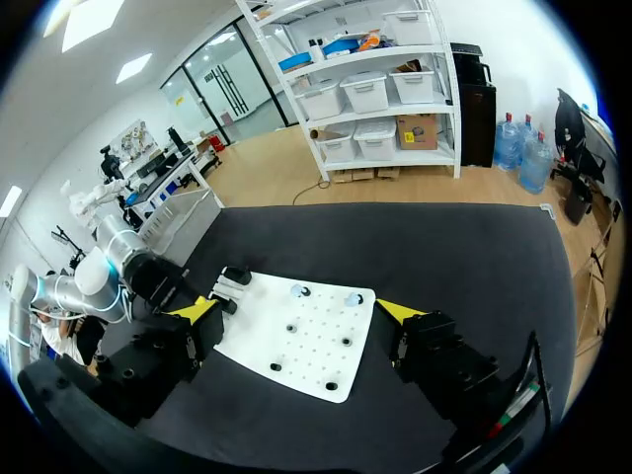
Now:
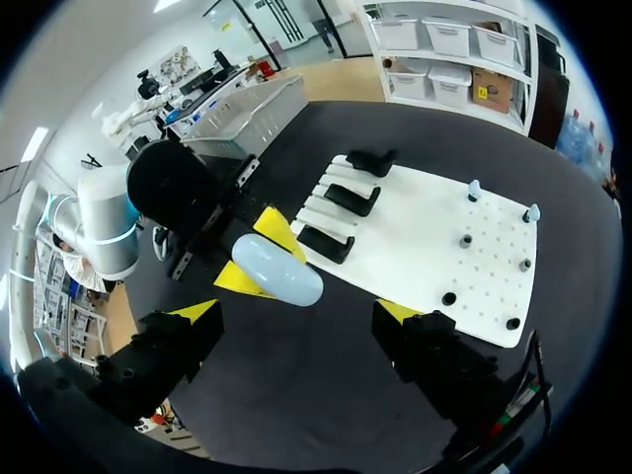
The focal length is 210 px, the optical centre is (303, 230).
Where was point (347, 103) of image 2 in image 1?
[244, 210]
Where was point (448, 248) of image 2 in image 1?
[280, 333]
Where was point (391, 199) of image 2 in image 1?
[248, 301]
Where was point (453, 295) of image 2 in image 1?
[278, 365]
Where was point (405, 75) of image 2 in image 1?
[333, 141]
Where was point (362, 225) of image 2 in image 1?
[232, 319]
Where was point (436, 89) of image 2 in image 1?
[363, 148]
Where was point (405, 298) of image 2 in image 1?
[252, 366]
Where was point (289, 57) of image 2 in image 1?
[239, 129]
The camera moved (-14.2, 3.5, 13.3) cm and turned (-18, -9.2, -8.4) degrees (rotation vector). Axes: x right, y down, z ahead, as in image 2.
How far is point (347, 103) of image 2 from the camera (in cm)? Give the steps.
Match in image 1: (244, 210)
Lens distortion: too large to triangulate
Depth ≈ 37.7 cm
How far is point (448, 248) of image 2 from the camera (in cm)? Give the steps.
Match in image 1: (280, 333)
Lens distortion: too large to triangulate
Depth ≈ 16.8 cm
